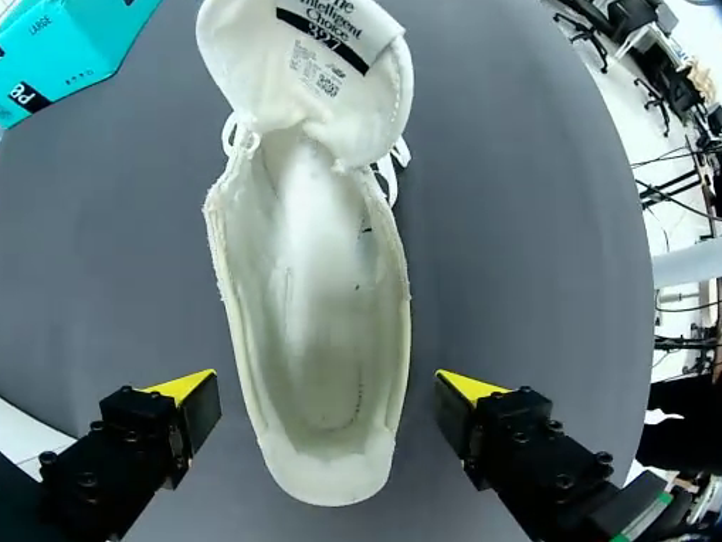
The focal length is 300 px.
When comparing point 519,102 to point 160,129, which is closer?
point 160,129

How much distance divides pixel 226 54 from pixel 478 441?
14.0 cm

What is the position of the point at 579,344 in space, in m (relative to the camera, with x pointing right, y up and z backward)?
(0.213, -0.071, -0.227)

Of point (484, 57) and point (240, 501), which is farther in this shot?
point (484, 57)

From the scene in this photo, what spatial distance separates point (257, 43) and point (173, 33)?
317mm

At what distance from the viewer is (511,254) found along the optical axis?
0.23 metres

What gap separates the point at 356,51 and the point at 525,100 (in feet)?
0.98

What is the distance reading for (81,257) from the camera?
17.7 cm

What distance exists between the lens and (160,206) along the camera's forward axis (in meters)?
0.19

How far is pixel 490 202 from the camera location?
0.755 ft

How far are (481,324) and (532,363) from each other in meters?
0.07

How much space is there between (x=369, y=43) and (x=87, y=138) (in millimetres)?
323

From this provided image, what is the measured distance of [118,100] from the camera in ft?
0.66

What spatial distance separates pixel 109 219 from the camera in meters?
0.19

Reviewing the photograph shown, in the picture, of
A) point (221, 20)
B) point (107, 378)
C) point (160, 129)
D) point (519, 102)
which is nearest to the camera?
point (221, 20)

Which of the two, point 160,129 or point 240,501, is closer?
point 240,501

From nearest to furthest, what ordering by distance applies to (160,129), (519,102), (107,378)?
1. (107,378)
2. (160,129)
3. (519,102)

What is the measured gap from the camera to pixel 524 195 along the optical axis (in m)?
0.24

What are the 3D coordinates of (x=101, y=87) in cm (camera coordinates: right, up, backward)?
(-29.7, 21.8, -19.8)

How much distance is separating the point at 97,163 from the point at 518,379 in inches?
16.89

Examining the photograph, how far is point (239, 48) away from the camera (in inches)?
2.79

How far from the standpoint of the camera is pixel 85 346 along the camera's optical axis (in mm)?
168

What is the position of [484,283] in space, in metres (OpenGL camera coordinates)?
(0.096, -0.010, -0.220)
